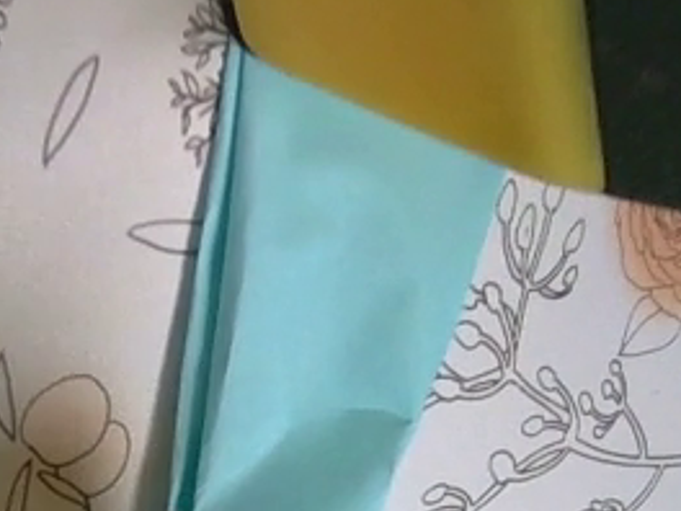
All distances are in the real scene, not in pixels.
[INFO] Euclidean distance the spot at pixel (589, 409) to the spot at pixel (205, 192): 77 mm
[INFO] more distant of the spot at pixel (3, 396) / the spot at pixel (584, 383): The spot at pixel (584, 383)
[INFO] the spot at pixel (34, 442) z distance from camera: 93 mm
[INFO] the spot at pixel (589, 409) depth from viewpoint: 154 mm
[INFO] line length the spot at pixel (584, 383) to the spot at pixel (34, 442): 87 mm
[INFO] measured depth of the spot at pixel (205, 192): 101 mm
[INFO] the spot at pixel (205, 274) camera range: 102 mm
